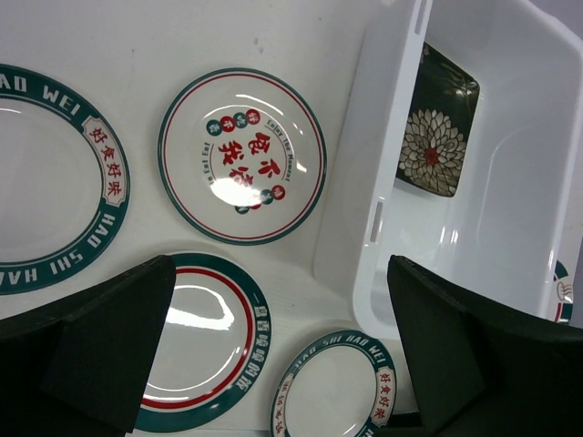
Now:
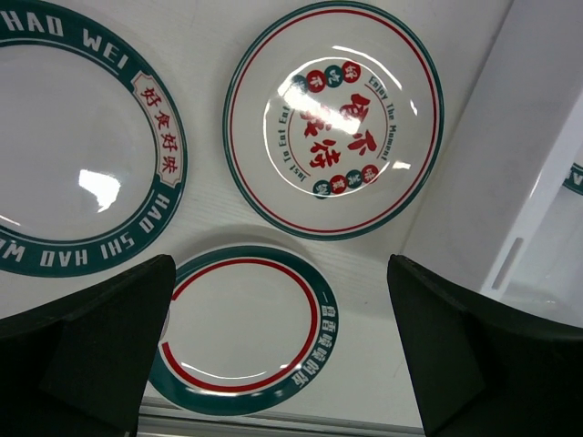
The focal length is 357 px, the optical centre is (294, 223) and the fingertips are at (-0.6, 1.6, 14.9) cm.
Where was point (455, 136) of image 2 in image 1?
[336, 163]
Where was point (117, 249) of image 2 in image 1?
[66, 265]
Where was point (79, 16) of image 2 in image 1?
[41, 76]
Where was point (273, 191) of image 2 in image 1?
[203, 209]
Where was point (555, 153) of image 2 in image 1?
[385, 150]
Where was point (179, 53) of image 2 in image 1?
[121, 104]
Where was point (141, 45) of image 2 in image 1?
[90, 99]
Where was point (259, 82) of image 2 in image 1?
[184, 124]
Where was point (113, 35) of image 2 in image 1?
[68, 89]
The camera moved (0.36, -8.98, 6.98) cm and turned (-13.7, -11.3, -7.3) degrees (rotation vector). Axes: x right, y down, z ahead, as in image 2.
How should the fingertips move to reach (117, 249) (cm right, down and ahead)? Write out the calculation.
Match in image 1: (66, 265)
Lens distortion: small
With the camera's turn undone = (66, 265) rotated by (13.7, 11.3, 7.3) degrees = (156, 157)
Disparity in y = 157 − 249 = -92 px
Pixels from centre = 157 − 223 = -66 px
Depth = (focal length × move down − pixels from centre × move ahead) / disparity = (357 × (-8.98) − (-66) × 6.98) / (-92) = (-3205.86 − (-460.68)) / (-92) = -2745.18 / (-92) = 29.8 cm
Right of the camera ≈ -14.9 cm
Down from the camera ≈ 2.3 cm
From the fingertips = (right, down, depth) − fingertips = (-14.9, 2.3, 29.8) − (-0.6, 1.6, 14.9) = (-14.3, 0.7, 14.9) cm
Is that point where the fingertips would close? no
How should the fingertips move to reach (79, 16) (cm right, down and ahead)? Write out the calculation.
Match in image 1: (41, 76)
Lens distortion: small
With the camera's turn undone = (41, 76) rotated by (13.7, 11.3, 7.3) degrees = (134, -42)
Disparity in y = -42 − 16 = -58 px
Pixels from centre = -42 − 223 = -265 px
Depth = (focal length × move down − pixels from centre × move ahead) / disparity = (357 × (-8.98) − (-265) × 6.98) / (-58) = (-3205.86 − (-1849.7)) / (-58) = -1356.16 / (-58) = 23.4 cm
Right of the camera ≈ -14.3 cm
Down from the camera ≈ -13.7 cm
From the fingertips = (right, down, depth) − fingertips = (-14.3, -13.7, 23.4) − (-0.6, 1.6, 14.9) = (-13.7, -15.3, 8.5) cm
Is that point where the fingertips would close? no
